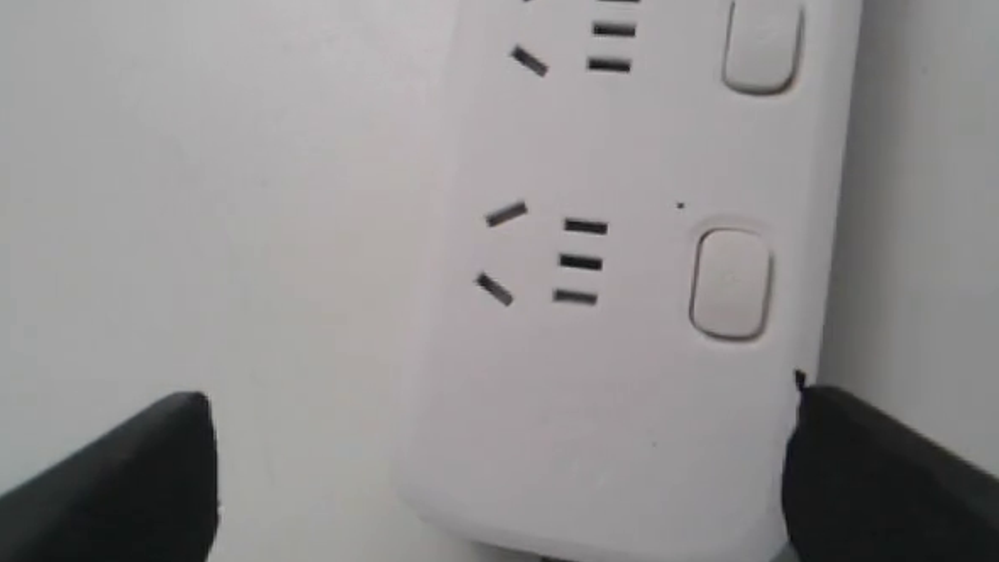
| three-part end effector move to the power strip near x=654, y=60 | Right 3 cm, up 5 cm, forward 4 cm |
